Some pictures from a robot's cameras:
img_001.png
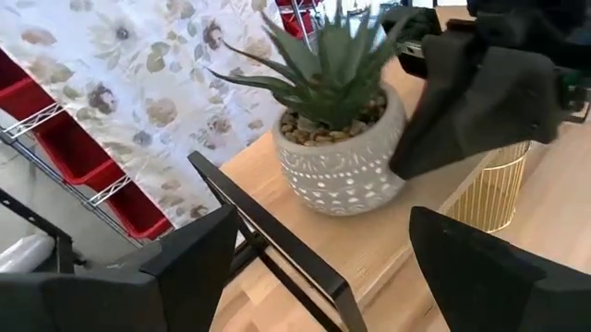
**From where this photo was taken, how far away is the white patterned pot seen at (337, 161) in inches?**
6.7 inches

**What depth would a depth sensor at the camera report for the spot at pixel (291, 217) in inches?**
9.0 inches

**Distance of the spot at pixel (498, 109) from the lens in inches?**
6.1 inches

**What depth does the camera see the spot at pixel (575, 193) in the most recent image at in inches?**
12.7 inches

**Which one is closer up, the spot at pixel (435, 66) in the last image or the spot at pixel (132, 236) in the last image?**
the spot at pixel (435, 66) in the last image

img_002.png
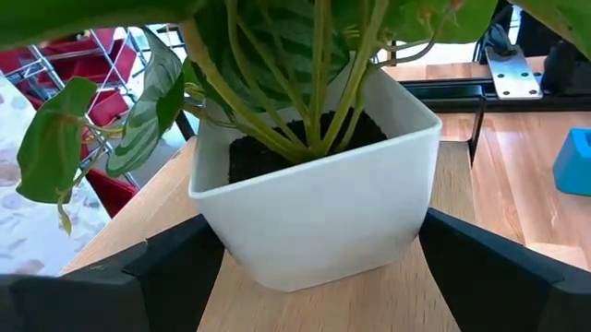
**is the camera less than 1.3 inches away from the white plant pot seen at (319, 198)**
no

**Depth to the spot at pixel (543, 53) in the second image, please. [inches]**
20.8 inches

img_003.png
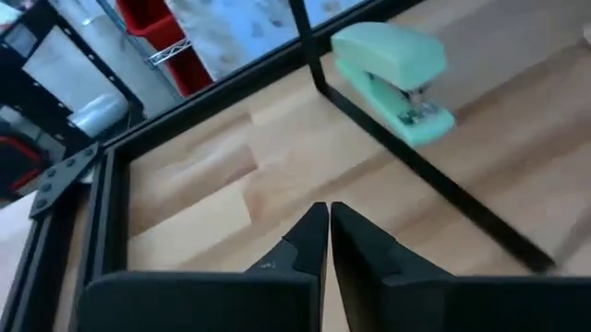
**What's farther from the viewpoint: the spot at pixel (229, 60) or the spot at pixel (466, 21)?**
the spot at pixel (229, 60)

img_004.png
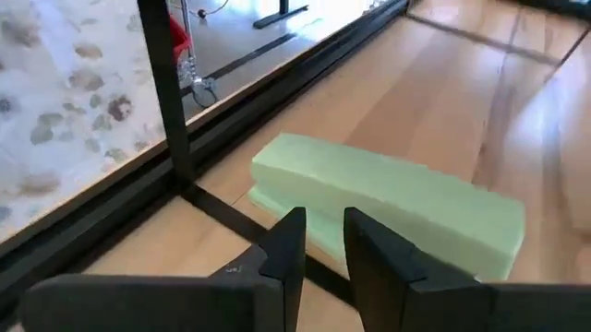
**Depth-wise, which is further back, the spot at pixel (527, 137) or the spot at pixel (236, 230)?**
the spot at pixel (527, 137)

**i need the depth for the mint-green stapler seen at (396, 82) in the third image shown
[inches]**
7.0 inches

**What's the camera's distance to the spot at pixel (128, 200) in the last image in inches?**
5.8 inches

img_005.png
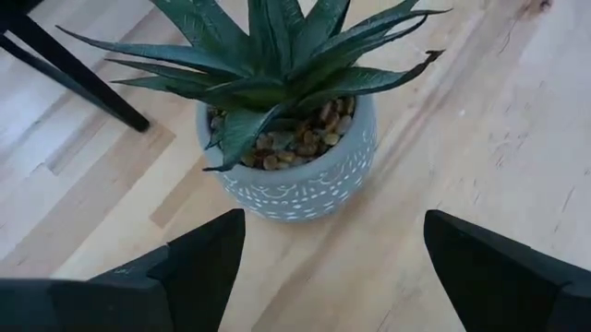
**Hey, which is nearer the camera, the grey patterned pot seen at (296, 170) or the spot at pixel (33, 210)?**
the grey patterned pot seen at (296, 170)

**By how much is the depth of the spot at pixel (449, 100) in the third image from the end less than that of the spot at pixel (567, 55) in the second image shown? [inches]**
6.5 inches

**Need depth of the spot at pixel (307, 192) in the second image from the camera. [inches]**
3.1 inches

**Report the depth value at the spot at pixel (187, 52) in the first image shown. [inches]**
43.6 inches

